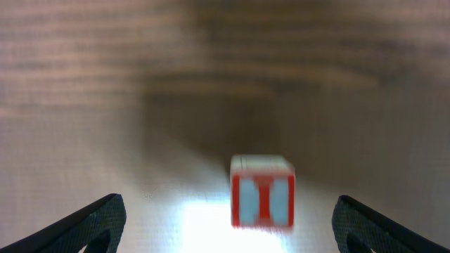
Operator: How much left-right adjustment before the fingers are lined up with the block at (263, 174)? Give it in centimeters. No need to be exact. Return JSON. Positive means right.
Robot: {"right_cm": 2}
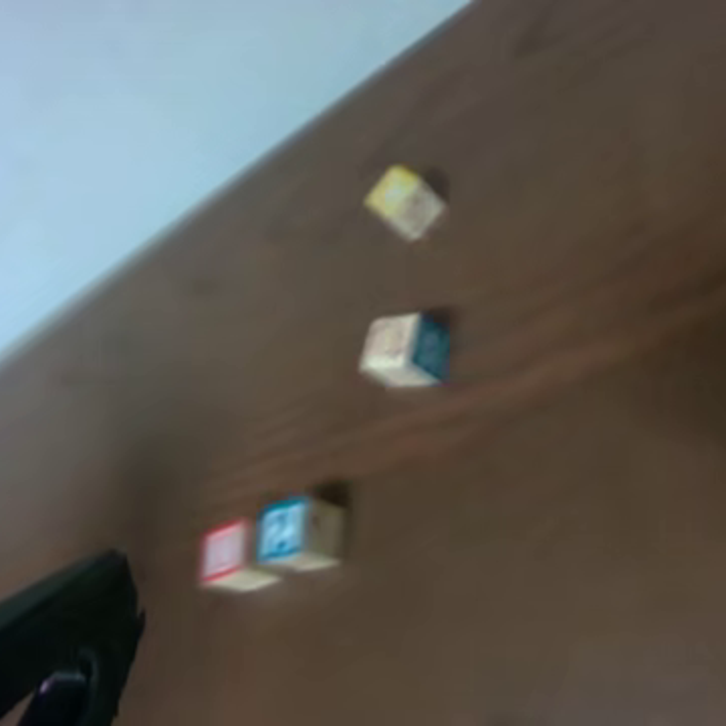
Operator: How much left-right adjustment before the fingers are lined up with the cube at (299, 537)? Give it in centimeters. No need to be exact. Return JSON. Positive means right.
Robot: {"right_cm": -7}
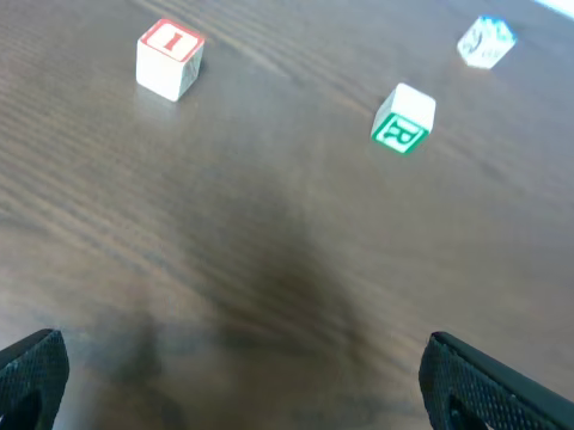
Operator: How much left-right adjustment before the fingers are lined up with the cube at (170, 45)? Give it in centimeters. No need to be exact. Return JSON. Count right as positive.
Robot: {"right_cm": -4}
